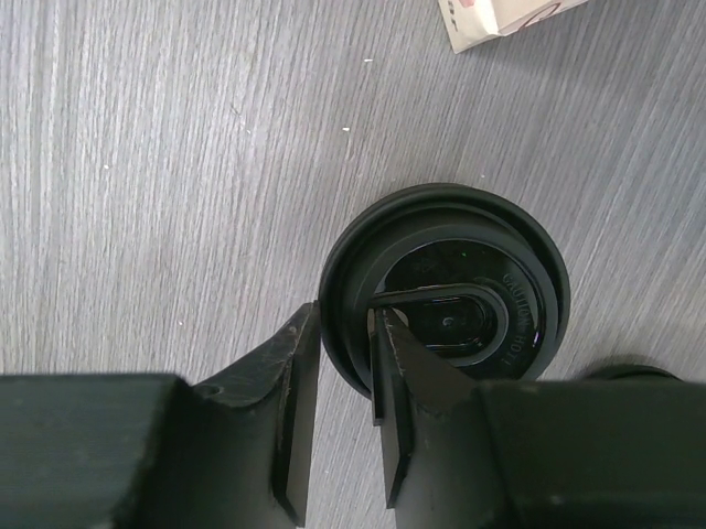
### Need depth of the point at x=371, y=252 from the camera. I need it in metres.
0.140

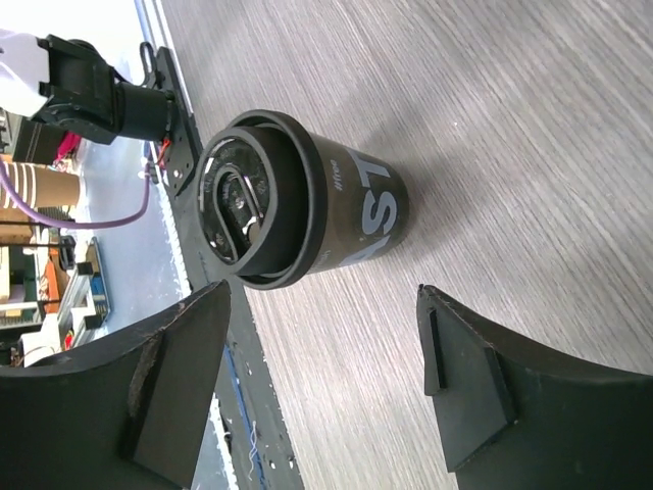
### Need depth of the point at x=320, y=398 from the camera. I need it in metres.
0.311

